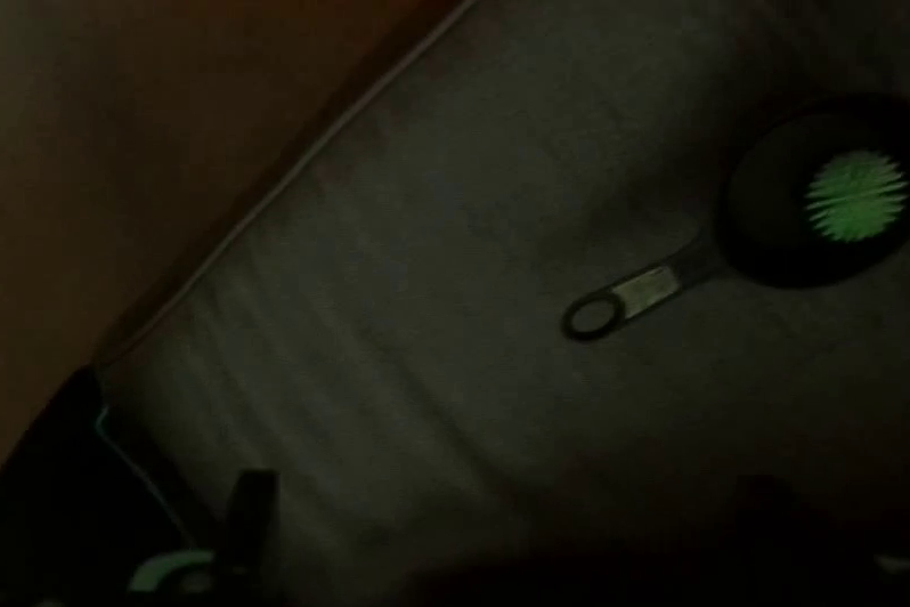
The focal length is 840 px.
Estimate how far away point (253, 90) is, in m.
0.940
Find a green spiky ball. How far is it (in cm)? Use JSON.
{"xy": [860, 184], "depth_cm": 37.0}
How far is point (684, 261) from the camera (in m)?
0.390
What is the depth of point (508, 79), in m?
0.425
